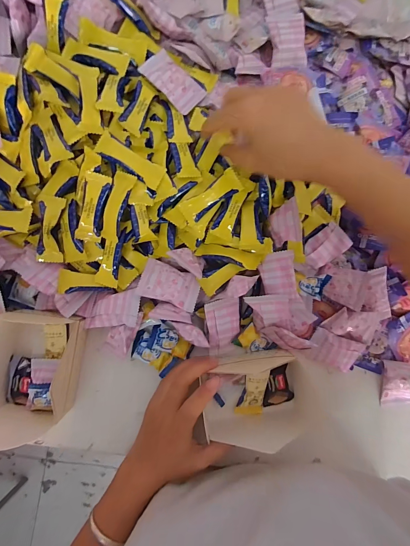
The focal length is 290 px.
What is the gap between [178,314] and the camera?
0.296m

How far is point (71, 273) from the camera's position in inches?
12.06

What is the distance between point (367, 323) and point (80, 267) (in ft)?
1.074

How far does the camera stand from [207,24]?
341 mm

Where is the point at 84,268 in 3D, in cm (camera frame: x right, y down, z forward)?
(-13.3, -0.5, 31.5)

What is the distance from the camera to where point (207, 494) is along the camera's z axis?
261mm

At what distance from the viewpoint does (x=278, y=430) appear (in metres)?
0.336

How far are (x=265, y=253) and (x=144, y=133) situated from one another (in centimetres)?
18.5

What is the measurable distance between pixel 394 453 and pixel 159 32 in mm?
564

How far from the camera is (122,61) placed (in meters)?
0.292

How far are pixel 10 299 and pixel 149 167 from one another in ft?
0.710

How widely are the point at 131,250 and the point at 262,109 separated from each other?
187 mm

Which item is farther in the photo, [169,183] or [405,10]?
[405,10]

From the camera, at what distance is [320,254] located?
313 mm

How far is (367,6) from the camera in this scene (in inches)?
13.61

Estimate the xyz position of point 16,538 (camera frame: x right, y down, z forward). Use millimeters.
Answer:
(-757, 1070, 1153)

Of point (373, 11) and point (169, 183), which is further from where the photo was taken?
point (373, 11)

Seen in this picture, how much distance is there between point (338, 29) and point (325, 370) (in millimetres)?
405

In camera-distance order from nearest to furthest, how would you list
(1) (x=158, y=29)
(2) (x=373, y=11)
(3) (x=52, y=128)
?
(3) (x=52, y=128)
(1) (x=158, y=29)
(2) (x=373, y=11)

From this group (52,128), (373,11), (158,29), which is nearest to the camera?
(52,128)

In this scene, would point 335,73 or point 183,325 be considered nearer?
point 183,325

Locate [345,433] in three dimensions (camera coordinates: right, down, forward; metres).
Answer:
(0.174, 0.199, 0.355)

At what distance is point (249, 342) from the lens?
33.3 centimetres
